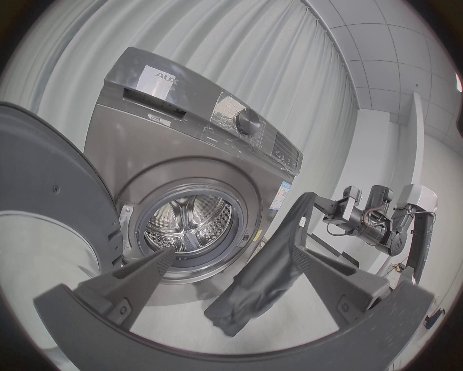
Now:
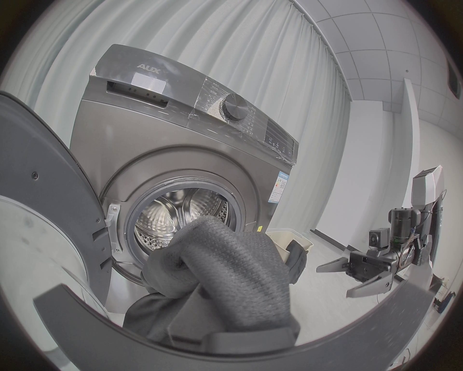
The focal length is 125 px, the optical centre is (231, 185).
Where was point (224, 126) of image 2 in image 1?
[236, 140]
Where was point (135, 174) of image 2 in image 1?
[149, 180]
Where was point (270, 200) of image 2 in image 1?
[271, 207]
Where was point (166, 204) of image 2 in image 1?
[171, 202]
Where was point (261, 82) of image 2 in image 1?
[271, 86]
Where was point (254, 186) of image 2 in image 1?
[258, 194]
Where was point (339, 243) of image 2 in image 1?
[334, 249]
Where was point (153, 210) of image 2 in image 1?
[161, 208]
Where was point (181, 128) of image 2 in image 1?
[196, 140]
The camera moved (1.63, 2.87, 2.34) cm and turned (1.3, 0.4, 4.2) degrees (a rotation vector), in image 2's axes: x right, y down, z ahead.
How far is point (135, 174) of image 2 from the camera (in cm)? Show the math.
Same point in image 1: (149, 180)
Lens distortion: too large to triangulate
Depth ~ 20.5 cm
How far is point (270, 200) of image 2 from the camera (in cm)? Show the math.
Same point in image 1: (271, 207)
Lens distortion: small
Corrected for the turn = (271, 207) rotated by (-1.3, -0.4, -4.2) degrees = (272, 207)
Parallax in y = 207 - 200 = 7 px, too small to triangulate
Depth ~ 41.7 cm
